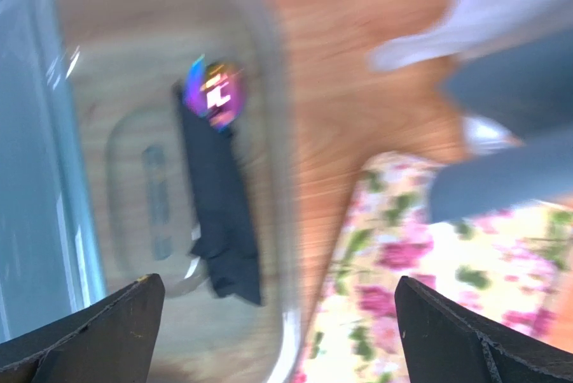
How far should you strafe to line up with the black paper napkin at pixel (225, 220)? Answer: My estimate is 5.4 centimetres to the left.
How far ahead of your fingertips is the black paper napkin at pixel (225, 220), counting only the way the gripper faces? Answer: 17.9 centimetres ahead.
